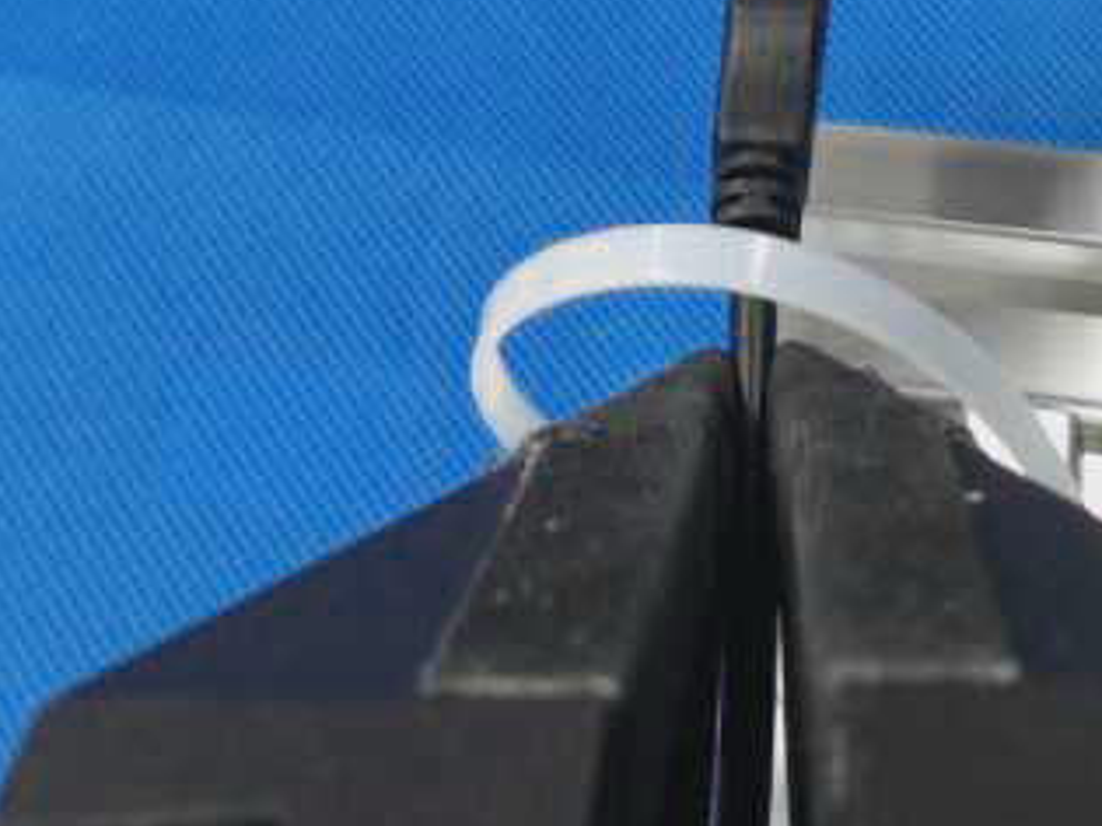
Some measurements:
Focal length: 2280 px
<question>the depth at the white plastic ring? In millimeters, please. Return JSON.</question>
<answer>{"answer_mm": 149}</answer>
